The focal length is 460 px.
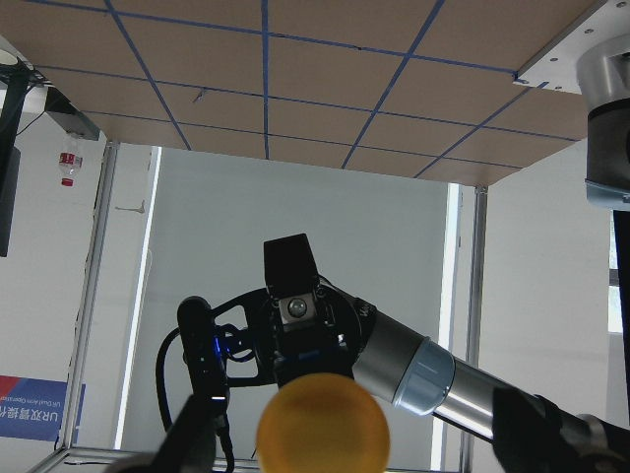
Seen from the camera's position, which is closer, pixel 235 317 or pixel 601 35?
pixel 235 317

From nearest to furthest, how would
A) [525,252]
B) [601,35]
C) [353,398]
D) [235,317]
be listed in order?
[353,398] → [235,317] → [601,35] → [525,252]

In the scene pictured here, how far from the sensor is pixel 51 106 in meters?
1.202

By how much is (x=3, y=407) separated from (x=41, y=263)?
761mm

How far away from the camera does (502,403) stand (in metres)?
0.137

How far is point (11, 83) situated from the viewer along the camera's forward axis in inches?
42.41

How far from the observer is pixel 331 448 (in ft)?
0.665

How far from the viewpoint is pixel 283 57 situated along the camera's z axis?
807 mm

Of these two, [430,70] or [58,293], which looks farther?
[58,293]

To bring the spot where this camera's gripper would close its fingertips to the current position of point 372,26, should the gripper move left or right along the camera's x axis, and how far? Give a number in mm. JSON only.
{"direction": "right", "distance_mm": 72}

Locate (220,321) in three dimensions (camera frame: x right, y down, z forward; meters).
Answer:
(-0.082, 0.072, 0.386)

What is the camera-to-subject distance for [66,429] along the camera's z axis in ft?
4.132

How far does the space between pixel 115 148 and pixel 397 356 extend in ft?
4.007

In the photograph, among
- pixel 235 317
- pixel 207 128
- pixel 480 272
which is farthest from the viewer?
pixel 480 272

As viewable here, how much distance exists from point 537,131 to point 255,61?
2.111 feet

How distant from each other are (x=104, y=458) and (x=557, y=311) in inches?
95.26

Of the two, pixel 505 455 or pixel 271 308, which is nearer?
pixel 505 455

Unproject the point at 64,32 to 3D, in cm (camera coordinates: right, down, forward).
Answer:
(-43.5, -35.2, 78.4)

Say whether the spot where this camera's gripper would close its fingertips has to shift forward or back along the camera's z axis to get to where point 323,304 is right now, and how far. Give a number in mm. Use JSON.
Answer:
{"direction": "forward", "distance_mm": 101}

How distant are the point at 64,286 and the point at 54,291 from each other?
56 millimetres

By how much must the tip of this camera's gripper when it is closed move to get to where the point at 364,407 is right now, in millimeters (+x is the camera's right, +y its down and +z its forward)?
(10, 20, 49)

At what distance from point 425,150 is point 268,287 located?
1044mm

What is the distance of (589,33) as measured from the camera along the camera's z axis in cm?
63.6

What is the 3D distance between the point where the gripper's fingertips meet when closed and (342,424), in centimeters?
5.3

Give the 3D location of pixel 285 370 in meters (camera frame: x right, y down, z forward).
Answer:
(-0.017, 0.074, 0.255)

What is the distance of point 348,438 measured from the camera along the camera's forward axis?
8.03 inches

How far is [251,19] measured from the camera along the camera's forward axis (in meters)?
0.700
